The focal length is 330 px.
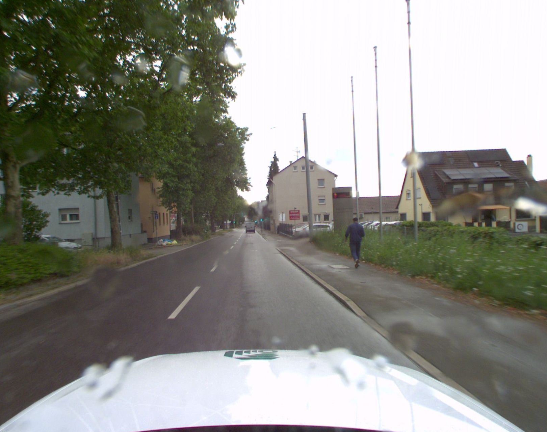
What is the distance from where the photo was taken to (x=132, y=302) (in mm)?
6544

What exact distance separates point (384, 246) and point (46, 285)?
34.6ft

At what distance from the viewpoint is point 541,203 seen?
141 feet

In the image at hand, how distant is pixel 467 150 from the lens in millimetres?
44725

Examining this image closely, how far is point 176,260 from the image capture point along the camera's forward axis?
15299 mm

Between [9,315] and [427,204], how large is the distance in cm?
4268

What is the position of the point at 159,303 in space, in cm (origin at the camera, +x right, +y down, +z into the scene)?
(-232, 174, 636)

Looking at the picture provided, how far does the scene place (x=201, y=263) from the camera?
14.3m

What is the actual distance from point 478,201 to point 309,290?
129 feet

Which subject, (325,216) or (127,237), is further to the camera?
(325,216)

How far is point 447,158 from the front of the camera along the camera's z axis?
4385cm

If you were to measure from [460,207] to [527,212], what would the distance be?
7823 millimetres

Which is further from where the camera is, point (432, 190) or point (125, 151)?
point (432, 190)

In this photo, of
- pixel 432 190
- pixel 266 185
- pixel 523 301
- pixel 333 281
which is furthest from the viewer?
pixel 266 185

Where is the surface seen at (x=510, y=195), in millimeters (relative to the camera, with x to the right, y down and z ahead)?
(27340, -2329, 40949)

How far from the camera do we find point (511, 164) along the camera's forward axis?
43723 millimetres

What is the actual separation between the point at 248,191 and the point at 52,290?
56.8 metres

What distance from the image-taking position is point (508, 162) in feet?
144

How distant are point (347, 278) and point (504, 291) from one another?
3.61 m

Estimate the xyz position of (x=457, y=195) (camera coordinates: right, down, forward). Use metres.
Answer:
(21.42, -2.31, 40.73)

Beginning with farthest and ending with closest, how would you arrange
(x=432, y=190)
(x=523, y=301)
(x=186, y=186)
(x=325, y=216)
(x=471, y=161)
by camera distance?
(x=325, y=216)
(x=471, y=161)
(x=432, y=190)
(x=186, y=186)
(x=523, y=301)

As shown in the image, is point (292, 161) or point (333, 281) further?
point (292, 161)

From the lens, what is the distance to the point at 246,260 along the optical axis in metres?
14.9
